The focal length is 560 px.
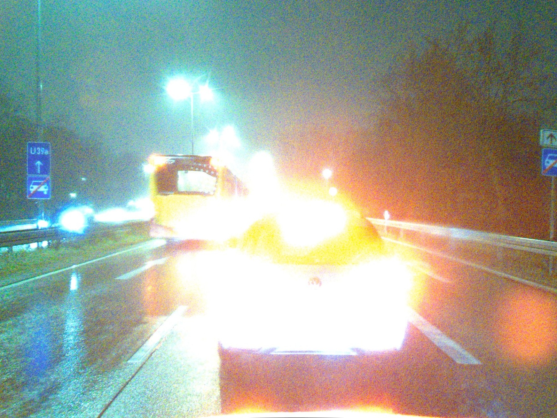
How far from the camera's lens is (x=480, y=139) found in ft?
80.6

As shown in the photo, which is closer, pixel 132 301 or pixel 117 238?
pixel 132 301

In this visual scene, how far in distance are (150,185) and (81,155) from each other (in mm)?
2866

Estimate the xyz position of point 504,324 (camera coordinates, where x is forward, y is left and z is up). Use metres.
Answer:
(7.39, -3.00, -1.46)

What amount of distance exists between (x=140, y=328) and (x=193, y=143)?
39296 mm

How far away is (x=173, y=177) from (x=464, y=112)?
45.4 feet

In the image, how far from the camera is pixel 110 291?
33.3 feet

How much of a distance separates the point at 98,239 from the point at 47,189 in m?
4.41

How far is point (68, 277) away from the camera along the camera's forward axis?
11.7m

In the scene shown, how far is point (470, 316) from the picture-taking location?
7904 millimetres

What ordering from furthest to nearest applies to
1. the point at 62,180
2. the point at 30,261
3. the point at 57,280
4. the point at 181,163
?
the point at 181,163
the point at 62,180
the point at 30,261
the point at 57,280

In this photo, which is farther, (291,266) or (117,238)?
(117,238)

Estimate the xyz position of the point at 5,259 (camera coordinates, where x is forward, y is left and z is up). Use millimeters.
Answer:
(13181, 6306, -1114)

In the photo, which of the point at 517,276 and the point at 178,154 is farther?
the point at 178,154

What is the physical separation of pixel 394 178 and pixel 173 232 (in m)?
37.7

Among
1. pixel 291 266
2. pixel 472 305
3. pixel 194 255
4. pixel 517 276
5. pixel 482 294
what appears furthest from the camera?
pixel 194 255

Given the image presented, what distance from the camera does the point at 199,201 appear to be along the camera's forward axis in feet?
61.2

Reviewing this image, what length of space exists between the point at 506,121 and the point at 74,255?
20.4 meters

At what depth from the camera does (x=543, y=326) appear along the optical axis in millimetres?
7292

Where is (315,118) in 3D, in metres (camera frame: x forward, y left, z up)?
(4.84, -0.32, 0.74)

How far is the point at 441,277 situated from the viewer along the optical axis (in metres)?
12.3

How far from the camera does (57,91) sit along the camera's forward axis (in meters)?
16.1

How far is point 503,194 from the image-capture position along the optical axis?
24869mm
